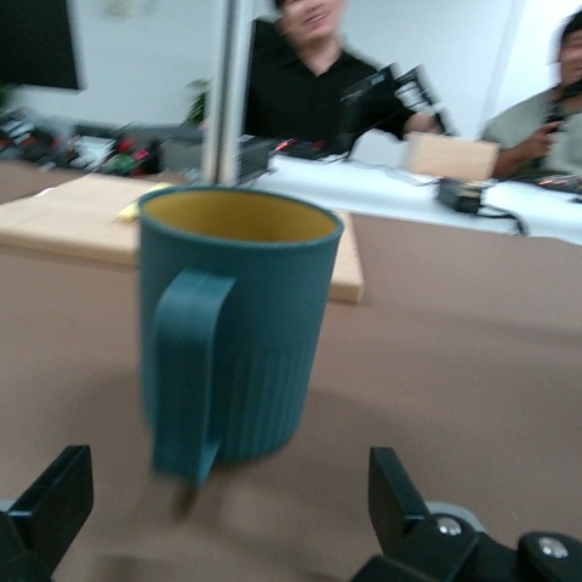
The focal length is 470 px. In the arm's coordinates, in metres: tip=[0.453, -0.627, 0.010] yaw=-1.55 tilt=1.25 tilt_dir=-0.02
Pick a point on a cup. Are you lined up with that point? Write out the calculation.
Cup: pixel (238, 261)
Where the gripper would land if lowered straight down: (226, 506)
Error right in the picture ≈ -0.005 m, ignoring height (the point only appears right of the landing spot because of the viewpoint)
Error up in the picture ≈ 0.012 m
Picture right, in the arm's axes = (cos(yaw), sin(yaw)) = (cos(-1.55), sin(-1.55)) = (0.021, -1.000)
Picture up, in the arm's axes = (-sin(yaw), cos(yaw)) = (1.000, 0.021)
Move = error right · picture right + error up · picture up = -0.005 · (0.021, -1.000) + 0.012 · (1.000, 0.021) = (0.012, 0.005) m
New position = tip + move = (0.453, -0.627) + (0.012, 0.005) = (0.465, -0.622) m
Length of the move = √(0.012² + 0.005²) = 0.013 m
Lined up (within 0.02 m)? 0.013 < 0.02, so yes
